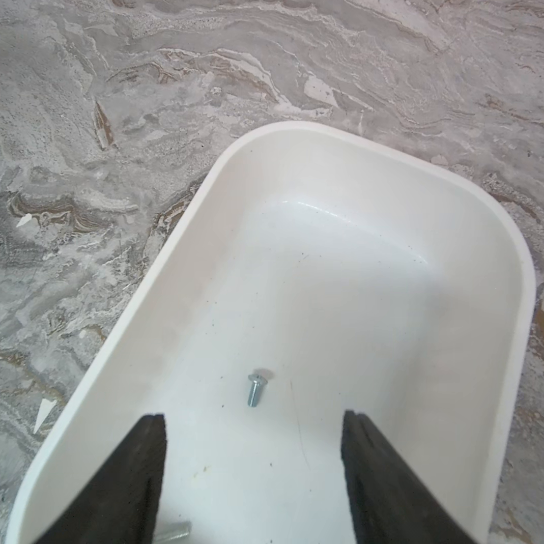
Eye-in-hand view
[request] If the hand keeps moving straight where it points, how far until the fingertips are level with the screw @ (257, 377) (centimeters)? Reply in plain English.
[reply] I'd say 9 centimetres.
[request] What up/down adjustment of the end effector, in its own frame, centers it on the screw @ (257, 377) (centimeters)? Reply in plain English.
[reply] It's 8 centimetres down in the gripper's frame.
